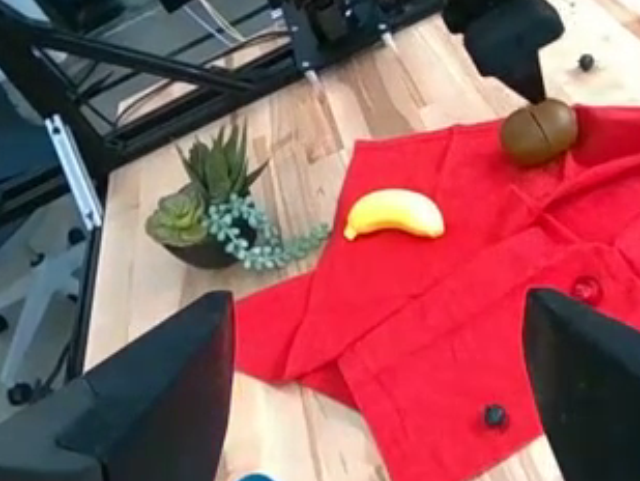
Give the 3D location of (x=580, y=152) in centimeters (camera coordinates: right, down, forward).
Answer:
(22.2, -7.5, 56.2)

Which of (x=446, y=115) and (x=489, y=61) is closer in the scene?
(x=489, y=61)

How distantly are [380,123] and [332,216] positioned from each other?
13.3 cm

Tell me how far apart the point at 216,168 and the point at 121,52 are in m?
0.282

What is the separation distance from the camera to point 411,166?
0.653m

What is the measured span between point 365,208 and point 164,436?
1.754 ft

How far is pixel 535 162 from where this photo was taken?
571 mm

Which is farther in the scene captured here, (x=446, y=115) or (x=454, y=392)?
(x=446, y=115)

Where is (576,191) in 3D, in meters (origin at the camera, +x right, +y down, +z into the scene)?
(0.205, -0.039, 0.532)

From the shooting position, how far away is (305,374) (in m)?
0.541

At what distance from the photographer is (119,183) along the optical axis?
875 millimetres

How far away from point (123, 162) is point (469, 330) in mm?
577

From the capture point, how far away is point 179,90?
3.095 ft

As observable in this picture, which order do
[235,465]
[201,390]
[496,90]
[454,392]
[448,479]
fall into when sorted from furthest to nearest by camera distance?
[496,90]
[235,465]
[454,392]
[448,479]
[201,390]

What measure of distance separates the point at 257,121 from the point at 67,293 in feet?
5.067

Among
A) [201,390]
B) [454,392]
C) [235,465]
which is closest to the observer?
[201,390]

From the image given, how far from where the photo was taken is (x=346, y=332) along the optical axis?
54.5 cm

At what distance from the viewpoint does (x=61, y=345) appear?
206.1 cm

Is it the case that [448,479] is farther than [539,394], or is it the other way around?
[448,479]

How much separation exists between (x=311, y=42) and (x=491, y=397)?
543 millimetres

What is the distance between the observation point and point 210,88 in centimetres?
85.3

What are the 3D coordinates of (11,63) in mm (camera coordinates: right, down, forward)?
(-361, -208, 773)

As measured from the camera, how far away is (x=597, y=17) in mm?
686
